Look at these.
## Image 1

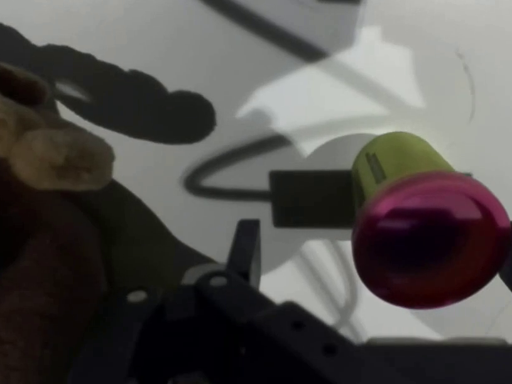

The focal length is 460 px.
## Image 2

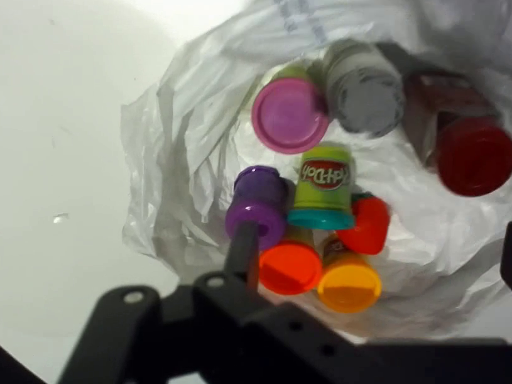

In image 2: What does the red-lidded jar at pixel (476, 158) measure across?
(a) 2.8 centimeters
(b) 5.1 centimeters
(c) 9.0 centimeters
b
